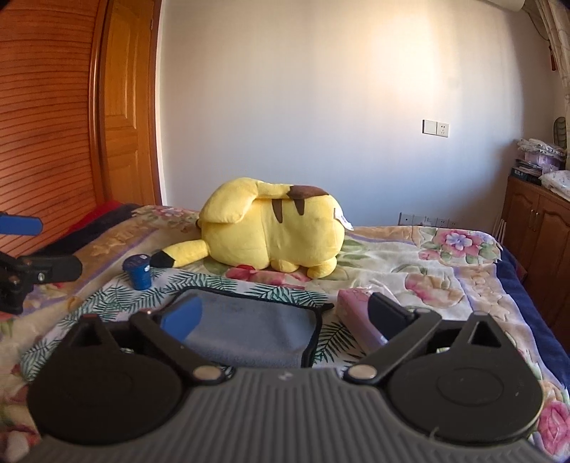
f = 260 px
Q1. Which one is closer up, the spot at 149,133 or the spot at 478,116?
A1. spot at 478,116

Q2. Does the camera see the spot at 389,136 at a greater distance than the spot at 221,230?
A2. yes

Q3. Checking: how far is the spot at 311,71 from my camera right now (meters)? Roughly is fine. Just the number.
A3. 1.4

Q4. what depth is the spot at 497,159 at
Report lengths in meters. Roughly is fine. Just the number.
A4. 1.2

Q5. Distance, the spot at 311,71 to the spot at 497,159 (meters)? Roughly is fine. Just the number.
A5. 1.3

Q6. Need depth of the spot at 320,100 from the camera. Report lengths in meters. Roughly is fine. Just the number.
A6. 1.4

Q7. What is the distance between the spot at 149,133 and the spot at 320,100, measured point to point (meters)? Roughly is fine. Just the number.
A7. 1.2

